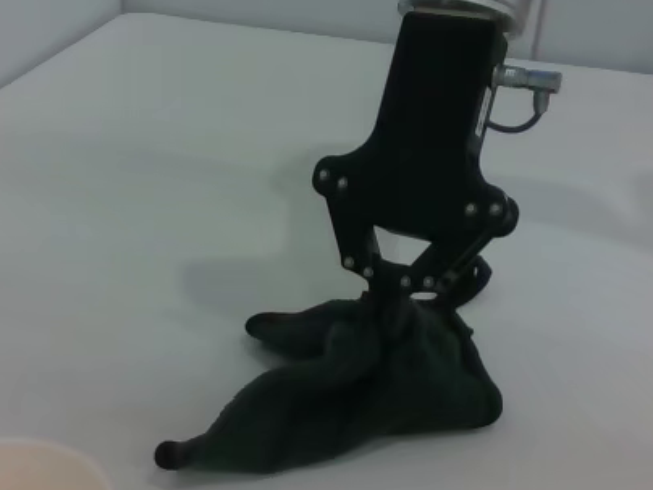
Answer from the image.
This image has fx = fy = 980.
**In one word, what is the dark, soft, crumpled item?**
Cloth

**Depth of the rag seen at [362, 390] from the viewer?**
The distance from the camera to the rag seen at [362, 390] is 43 cm.

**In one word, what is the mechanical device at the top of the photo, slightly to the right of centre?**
Gripper

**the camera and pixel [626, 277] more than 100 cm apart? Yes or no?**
No.

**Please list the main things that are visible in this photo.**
Robotic gripper, dark cloth, white surface

